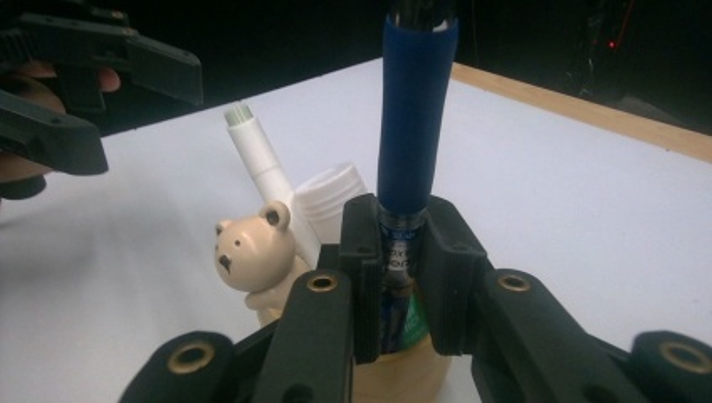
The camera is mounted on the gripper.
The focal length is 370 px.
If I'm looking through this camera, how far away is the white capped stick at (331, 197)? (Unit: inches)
5.2 in.

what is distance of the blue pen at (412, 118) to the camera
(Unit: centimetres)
6.8 cm.

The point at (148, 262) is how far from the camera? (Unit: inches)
9.9 in.

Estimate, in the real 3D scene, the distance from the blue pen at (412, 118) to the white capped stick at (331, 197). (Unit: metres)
0.068 m.

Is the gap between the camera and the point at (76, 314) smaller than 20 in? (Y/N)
Y.

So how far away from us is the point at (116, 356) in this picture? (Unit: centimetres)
19.7 cm.

